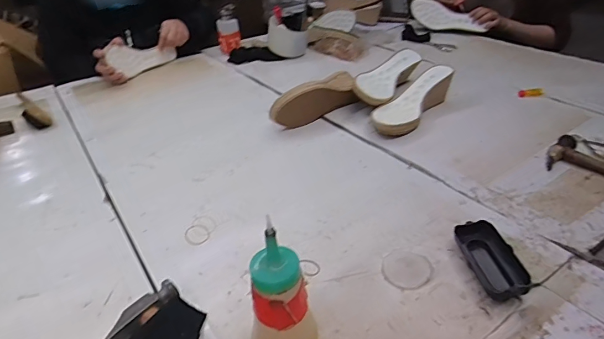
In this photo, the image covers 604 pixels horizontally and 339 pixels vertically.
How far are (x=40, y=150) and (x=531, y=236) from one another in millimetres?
878

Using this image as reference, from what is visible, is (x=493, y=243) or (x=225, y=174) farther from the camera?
(x=225, y=174)

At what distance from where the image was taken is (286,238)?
588mm

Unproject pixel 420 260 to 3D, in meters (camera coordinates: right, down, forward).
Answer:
(0.150, 0.114, 0.528)

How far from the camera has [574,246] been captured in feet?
1.74

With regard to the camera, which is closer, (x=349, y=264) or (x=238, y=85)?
(x=349, y=264)

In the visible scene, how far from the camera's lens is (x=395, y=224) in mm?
596

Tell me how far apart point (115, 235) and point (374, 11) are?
1181mm

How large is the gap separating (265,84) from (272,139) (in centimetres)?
29.8

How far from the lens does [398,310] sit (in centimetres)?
47.2

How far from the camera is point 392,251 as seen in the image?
0.55 meters

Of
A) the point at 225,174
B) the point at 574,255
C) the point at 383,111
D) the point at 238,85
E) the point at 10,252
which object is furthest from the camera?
the point at 238,85

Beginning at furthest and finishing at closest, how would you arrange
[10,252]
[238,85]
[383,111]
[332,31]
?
[332,31] > [238,85] > [383,111] > [10,252]

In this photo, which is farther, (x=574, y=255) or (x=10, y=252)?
(x=10, y=252)

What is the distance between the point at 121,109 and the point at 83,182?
32.7 centimetres

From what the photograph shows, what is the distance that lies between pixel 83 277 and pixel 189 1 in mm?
1108

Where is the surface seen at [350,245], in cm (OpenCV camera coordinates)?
(6.6, 10.2, 56.5)

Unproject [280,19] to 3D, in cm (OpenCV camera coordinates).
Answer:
(-6.0, -43.2, 117.4)

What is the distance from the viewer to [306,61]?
119.5cm

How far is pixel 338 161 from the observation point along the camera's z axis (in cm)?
74.0

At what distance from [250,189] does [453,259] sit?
12.93 inches

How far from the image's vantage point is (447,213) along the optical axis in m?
0.61

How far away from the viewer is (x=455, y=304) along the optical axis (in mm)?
473
